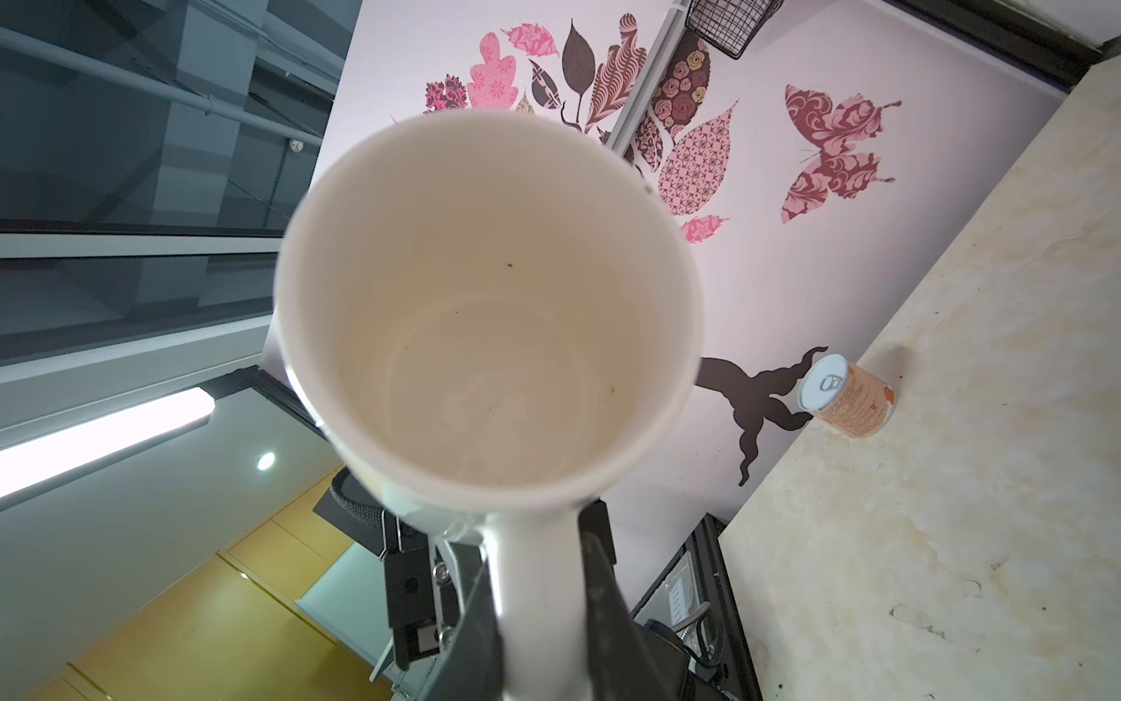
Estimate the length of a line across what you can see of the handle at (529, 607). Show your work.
Actual size ≈ 1.7 cm
Edges: (495, 610), (585, 603)
Size in pixels = √((585 − 495)² + (610 − 603)²) = 90 px
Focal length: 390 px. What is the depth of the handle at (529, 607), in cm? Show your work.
Distance from the camera = focal length × actual size ÷ size in pixels = 390 × 1.7 ÷ 90 = 7.4 cm
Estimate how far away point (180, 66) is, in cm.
168.7
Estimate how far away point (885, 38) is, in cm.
52.2
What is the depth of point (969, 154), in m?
0.519
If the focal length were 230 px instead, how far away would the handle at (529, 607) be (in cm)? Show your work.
Distance from the camera = focal length × actual size ÷ size in pixels = 230 × 1.7 ÷ 90 = 4.3 cm
